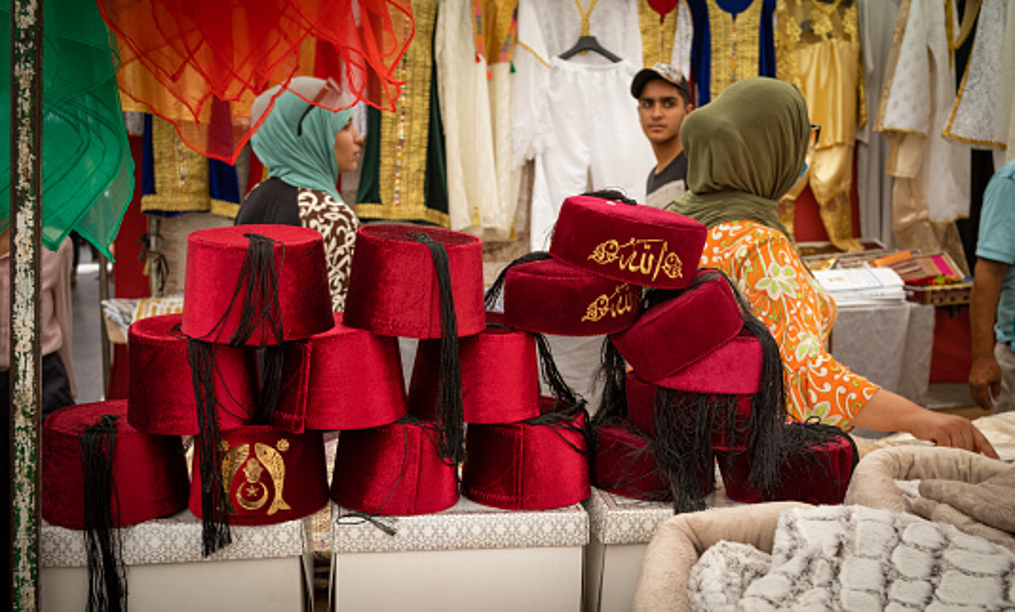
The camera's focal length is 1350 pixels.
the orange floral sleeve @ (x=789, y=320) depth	2.08m
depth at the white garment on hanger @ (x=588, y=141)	4.04m
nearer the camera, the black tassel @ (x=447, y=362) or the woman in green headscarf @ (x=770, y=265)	the black tassel
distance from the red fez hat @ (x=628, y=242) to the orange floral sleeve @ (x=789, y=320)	0.35m
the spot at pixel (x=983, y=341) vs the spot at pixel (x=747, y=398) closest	the spot at pixel (x=747, y=398)
